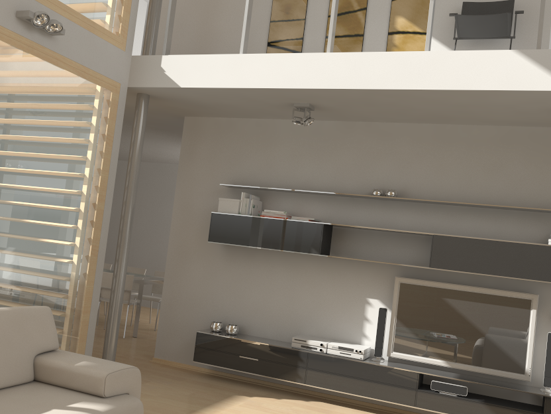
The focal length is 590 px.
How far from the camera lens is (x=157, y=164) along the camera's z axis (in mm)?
11180

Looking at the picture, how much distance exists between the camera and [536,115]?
189 inches

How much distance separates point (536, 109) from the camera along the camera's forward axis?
182 inches

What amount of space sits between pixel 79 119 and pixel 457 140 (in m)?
3.36

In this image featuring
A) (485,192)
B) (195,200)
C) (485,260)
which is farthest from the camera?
(195,200)

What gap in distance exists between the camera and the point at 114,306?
556 cm

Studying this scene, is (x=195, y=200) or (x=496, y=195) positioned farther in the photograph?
(x=195, y=200)

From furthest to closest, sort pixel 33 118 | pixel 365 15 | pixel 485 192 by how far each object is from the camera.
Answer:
pixel 365 15 > pixel 485 192 > pixel 33 118

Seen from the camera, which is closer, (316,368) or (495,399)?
(495,399)

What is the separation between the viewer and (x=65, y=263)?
4.97 m

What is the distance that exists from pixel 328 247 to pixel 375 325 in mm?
864

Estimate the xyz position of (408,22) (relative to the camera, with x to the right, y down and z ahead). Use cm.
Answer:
(129, -178, 569)

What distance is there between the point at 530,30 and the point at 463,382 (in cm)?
320

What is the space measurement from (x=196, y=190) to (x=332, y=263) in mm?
1731

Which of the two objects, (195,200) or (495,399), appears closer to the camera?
(495,399)

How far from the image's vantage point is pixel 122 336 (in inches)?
303

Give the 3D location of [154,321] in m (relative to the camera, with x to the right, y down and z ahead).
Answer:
(-1.90, 1.80, 9.28)

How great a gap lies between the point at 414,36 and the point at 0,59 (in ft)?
11.9

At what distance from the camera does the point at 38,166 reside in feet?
15.1

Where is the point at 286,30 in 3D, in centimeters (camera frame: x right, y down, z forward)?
(12, -185, 618)

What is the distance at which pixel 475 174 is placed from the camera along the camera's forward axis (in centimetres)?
530

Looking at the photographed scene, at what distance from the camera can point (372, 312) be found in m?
5.52

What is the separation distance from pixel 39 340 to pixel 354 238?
10.1ft
